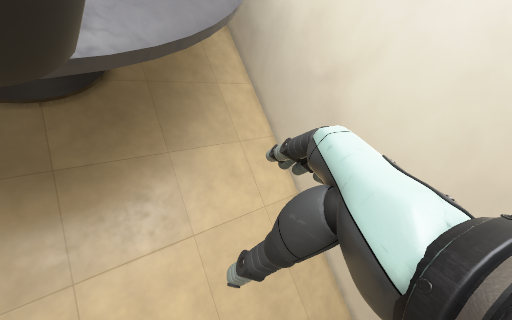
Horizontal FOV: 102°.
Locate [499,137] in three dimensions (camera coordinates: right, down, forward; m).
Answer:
(0.785, -0.073, 0.675)

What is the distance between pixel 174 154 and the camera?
3.683 feet

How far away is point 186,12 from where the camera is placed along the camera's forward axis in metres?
0.462

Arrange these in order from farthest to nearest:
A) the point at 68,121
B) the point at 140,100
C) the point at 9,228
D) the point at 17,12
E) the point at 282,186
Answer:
the point at 282,186 > the point at 140,100 > the point at 68,121 > the point at 9,228 > the point at 17,12

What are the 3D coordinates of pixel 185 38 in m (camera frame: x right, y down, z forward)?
(-0.154, -0.265, 0.457)

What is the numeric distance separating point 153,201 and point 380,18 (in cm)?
128.0

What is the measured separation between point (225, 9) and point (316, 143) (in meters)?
0.586

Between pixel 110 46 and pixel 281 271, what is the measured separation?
48.05 inches

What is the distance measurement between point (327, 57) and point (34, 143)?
138.0cm

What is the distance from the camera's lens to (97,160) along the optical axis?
93.9cm

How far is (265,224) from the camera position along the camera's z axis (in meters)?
1.234

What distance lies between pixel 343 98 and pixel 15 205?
1.437 metres

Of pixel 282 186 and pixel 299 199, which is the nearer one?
pixel 299 199

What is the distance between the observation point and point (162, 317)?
2.779 ft

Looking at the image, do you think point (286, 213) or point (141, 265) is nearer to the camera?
point (286, 213)

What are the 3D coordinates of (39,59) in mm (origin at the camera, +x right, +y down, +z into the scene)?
(-103, -48, 100)

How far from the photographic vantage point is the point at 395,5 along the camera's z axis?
826 mm

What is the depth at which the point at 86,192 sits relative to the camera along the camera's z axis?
0.877m

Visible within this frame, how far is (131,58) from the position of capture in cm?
39.3

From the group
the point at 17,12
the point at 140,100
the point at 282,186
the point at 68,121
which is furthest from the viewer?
the point at 282,186

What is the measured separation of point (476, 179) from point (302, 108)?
32.68 inches

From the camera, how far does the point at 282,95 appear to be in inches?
55.02

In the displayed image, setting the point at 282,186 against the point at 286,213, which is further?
the point at 282,186
